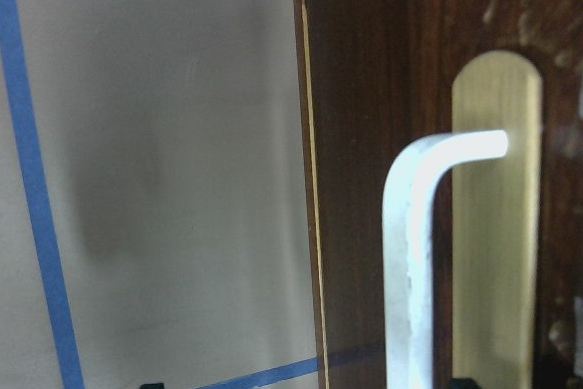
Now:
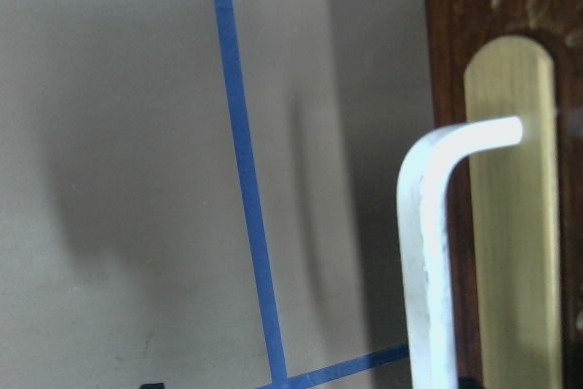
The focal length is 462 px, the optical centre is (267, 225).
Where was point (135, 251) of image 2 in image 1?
out of view
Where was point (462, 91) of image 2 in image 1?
moved
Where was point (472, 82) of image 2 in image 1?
moved
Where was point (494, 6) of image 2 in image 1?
moved
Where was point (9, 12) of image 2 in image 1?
out of view
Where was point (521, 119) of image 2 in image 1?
moved
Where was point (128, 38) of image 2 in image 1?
out of view
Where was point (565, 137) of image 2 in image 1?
moved
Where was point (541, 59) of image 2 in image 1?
moved
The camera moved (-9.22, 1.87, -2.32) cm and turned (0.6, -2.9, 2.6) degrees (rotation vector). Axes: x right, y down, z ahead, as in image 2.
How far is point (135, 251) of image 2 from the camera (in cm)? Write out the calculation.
Same point in image 1: out of view, so can't triangulate
Depth: about 24.5 cm
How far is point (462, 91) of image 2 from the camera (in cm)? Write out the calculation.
Same point in image 1: it moved, so can't triangulate
Depth: about 15.9 cm
